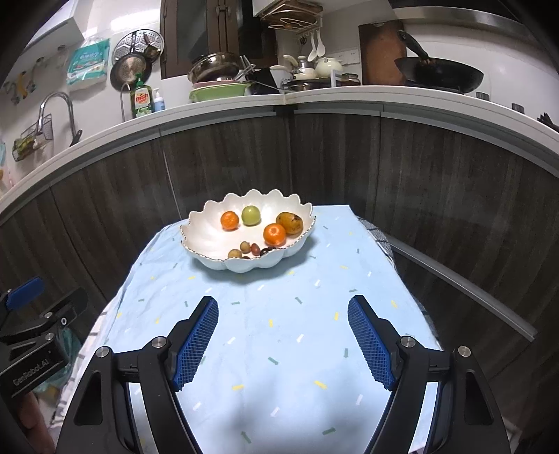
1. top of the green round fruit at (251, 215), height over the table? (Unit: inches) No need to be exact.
Roughly 2 inches.
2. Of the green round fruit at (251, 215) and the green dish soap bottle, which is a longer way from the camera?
The green dish soap bottle.
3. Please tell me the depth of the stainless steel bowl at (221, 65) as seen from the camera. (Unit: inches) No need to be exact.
Roughly 28 inches.
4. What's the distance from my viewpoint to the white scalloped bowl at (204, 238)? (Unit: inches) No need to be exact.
Roughly 18 inches.
